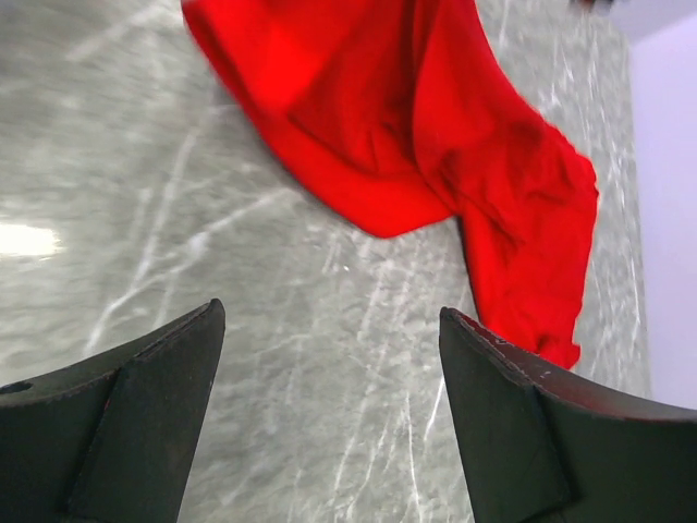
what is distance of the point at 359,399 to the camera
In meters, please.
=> 0.349 m
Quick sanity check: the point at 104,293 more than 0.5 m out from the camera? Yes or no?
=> no
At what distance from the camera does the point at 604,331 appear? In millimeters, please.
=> 598 mm
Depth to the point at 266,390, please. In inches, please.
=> 12.0 in
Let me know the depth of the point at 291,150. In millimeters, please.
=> 314 mm
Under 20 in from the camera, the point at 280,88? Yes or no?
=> yes
